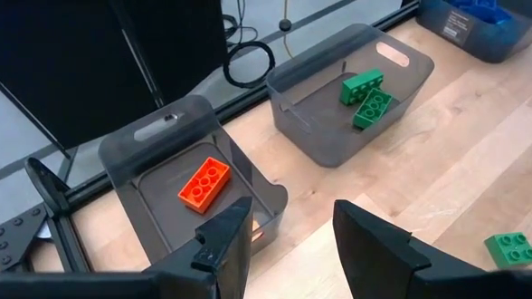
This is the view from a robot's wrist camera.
If the robot picked up the green block near column 508, row 245, it would carry it to the orange block near column 206, row 182 by moving it to the left in the frame.
Toward the green block near column 508, row 245, the orange block near column 206, row 182 must move in the image in this vertical direction: down.
